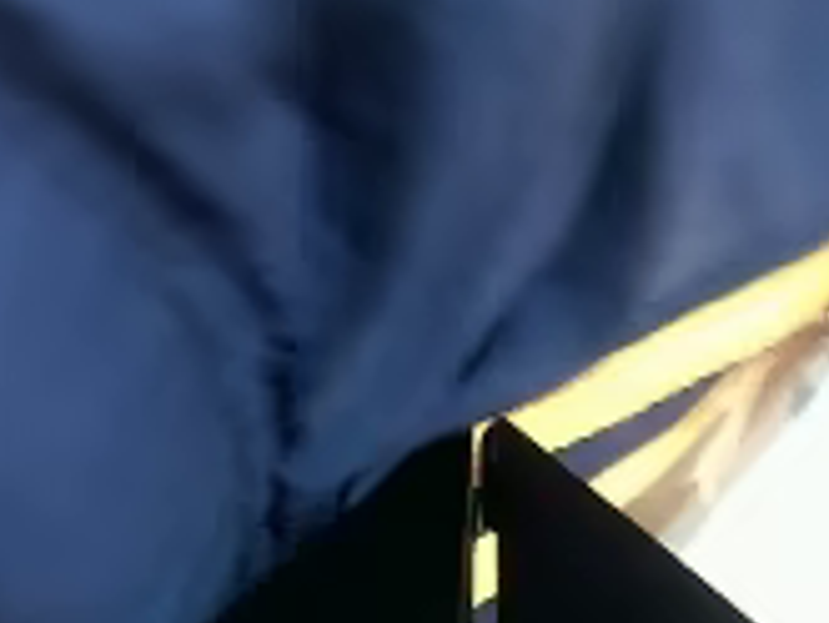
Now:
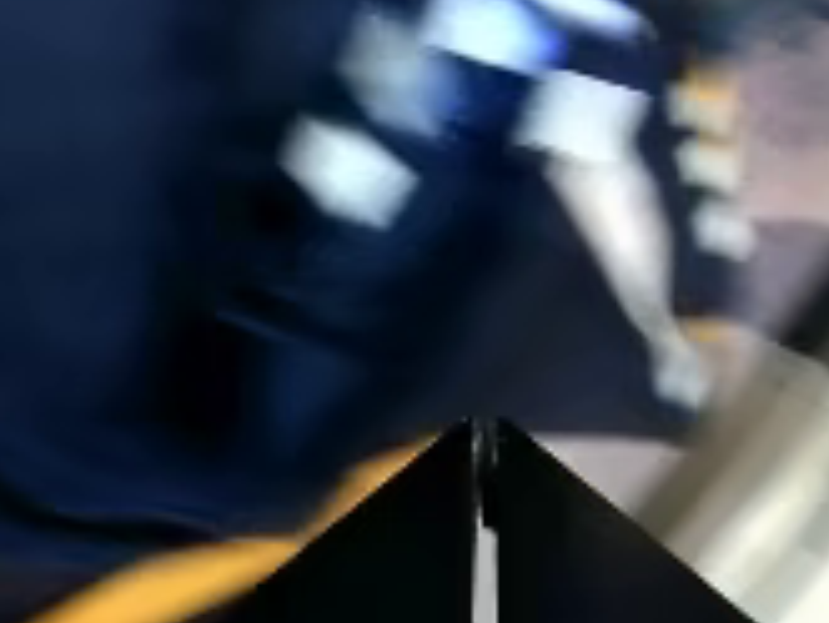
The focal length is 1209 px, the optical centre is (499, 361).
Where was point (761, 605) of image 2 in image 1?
out of view
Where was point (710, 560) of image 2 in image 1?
[828, 457]
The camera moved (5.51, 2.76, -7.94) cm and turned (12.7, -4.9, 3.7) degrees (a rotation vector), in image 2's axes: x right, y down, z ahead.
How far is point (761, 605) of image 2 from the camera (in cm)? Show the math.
In image 1: out of view, so can't triangulate
Depth ≈ 42.2 cm
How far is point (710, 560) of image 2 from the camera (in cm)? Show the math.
In image 1: (828, 457)
Lens distortion: small
Corrected for the turn = (828, 457) rotated by (-12.7, 4.9, -3.7) degrees = (974, 716)
Disparity in x = 974 - 710 = 264 px
Pixels from centre = 974 - 499 = 475 px
Depth = (focal length · move right - pixels from centre · move ahead) / disparity = (1209 · 5.51 - 475 · (-7.94)) / 264 = (6661.59 - (-3771.5)) / 264 = 10433.09 / 264 = 39.5 cm
